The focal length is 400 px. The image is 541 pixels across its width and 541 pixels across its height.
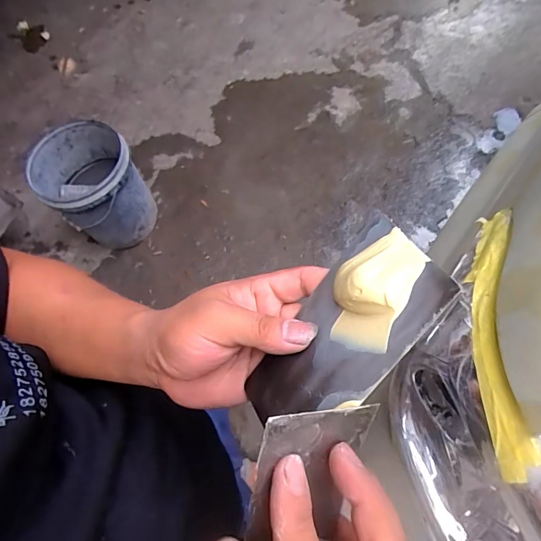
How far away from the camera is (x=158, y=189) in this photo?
1611 mm

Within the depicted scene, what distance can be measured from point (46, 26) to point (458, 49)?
6.314ft

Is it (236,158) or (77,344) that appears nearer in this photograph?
(77,344)

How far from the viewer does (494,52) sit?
1.76m

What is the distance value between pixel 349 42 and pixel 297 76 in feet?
1.01

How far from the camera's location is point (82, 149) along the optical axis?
4.428ft

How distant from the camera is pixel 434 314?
188 millimetres

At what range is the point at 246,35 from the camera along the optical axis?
1824 mm

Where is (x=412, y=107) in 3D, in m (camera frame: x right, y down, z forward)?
(0.579, -0.667, 1.636)

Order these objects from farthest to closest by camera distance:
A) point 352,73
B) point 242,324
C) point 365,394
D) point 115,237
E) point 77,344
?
point 352,73
point 115,237
point 77,344
point 242,324
point 365,394

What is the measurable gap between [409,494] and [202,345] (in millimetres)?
326

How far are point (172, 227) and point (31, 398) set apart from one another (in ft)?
4.59

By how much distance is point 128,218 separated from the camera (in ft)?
4.46

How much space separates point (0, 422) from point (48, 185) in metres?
1.33

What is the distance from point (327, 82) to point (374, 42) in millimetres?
312

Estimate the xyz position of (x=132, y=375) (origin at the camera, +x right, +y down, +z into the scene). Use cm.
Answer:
(-9.7, 7.3, 27.9)

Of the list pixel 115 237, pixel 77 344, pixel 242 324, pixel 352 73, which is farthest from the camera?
pixel 352 73

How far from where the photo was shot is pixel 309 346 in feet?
0.76

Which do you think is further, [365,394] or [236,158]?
[236,158]

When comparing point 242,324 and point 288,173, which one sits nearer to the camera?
point 242,324

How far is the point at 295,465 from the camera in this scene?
17.3cm

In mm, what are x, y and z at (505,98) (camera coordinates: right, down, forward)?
(974, -711, 1655)

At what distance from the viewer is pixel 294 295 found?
0.840ft
